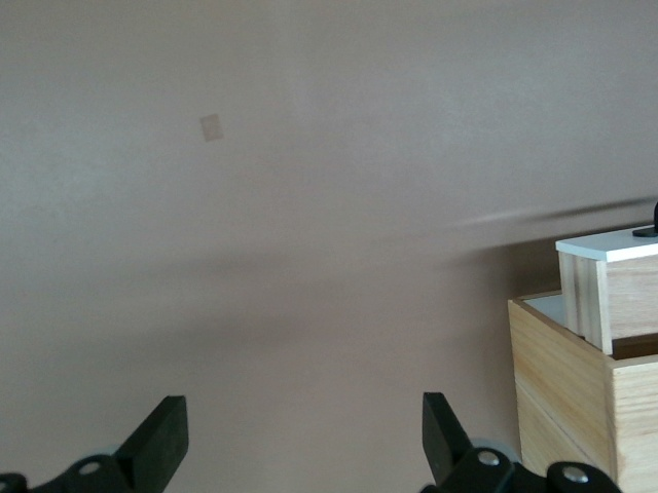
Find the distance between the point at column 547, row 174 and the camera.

19.5 inches

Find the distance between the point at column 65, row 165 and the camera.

19.2 inches

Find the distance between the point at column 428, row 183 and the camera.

19.5 inches

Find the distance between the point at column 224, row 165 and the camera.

19.2 inches

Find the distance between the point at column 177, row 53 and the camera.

18.3 inches

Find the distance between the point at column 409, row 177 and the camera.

19.4 inches

